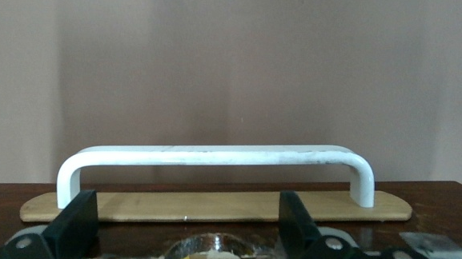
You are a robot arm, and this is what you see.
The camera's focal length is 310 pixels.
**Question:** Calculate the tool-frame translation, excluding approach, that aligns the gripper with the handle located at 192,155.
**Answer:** 2 mm right; 27 mm up

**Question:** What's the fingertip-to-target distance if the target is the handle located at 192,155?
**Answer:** 28 mm

